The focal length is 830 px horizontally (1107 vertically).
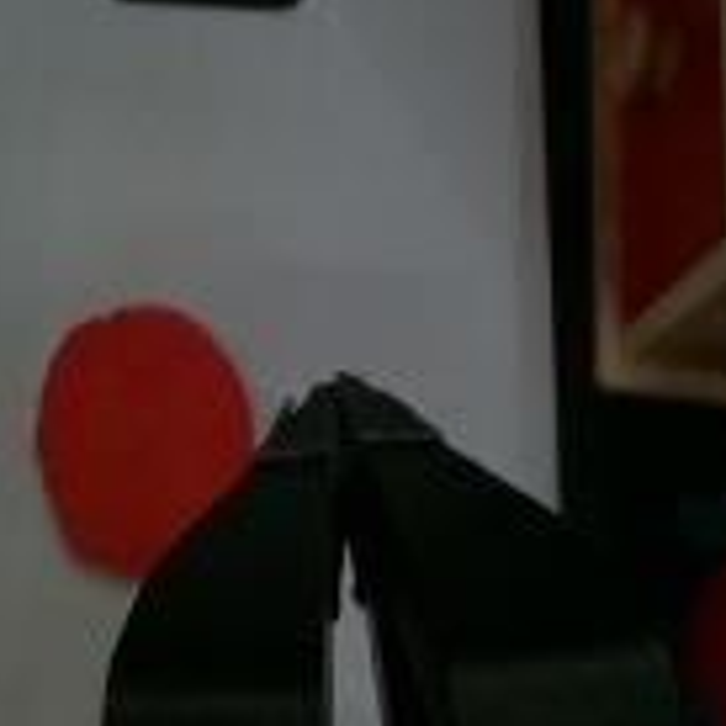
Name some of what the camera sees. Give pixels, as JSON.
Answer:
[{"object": "dough", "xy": [140, 442]}]

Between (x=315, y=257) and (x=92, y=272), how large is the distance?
8.0 centimetres

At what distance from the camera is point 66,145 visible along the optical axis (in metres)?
0.297

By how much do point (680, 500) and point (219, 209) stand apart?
0.590 ft

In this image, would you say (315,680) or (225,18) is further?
(225,18)

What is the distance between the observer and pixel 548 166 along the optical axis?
31.3 cm

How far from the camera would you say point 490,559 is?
3.45 inches

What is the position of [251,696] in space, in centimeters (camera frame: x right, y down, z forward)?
(-1.0, 2.2, 7.2)

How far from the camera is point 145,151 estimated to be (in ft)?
0.983

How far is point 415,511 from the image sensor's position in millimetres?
98

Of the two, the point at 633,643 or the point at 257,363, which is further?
the point at 257,363

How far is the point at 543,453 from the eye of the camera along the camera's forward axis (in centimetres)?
29.5

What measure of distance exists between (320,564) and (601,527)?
0.223 m

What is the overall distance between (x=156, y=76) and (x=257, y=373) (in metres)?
0.093

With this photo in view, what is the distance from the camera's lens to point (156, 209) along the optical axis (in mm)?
297

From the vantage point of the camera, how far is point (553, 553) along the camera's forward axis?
89 millimetres

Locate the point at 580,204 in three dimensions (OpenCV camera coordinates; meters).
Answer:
(0.079, -0.044, 0.311)
